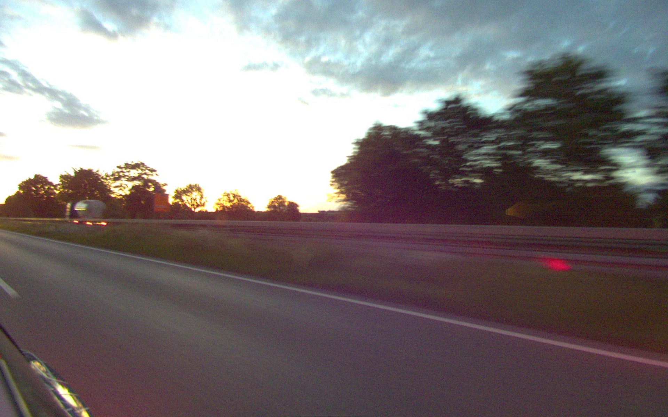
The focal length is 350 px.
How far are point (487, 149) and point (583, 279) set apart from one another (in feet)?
54.8

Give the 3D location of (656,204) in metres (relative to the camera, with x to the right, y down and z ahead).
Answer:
(14.13, -0.13, 14.98)

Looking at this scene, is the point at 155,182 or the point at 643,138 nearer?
the point at 643,138

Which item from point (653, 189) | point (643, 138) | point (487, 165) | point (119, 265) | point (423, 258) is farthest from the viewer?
point (487, 165)

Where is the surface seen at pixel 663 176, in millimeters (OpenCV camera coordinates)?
(14953, -1327, 15511)

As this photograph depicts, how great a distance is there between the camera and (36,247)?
16537 mm

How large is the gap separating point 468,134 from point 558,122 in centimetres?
519

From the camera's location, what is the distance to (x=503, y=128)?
1819 cm

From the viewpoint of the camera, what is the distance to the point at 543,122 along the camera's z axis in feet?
57.6

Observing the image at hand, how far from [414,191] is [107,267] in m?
19.6

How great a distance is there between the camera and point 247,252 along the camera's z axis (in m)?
10.3

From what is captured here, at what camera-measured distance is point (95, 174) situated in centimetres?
6637

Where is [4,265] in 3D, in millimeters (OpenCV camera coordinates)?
(-9801, 1703, 10500)

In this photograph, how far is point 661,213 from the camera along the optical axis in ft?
49.5

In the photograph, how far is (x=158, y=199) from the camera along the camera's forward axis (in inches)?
1850

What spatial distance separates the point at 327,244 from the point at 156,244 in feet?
25.4

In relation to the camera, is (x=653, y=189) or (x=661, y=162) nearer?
(x=661, y=162)

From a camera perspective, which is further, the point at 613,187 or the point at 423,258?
the point at 613,187

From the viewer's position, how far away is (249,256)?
972cm

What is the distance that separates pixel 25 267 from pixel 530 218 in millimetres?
21249

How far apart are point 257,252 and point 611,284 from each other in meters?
7.89

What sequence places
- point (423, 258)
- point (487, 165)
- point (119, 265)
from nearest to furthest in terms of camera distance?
point (423, 258)
point (119, 265)
point (487, 165)

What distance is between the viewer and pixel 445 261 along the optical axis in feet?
23.6
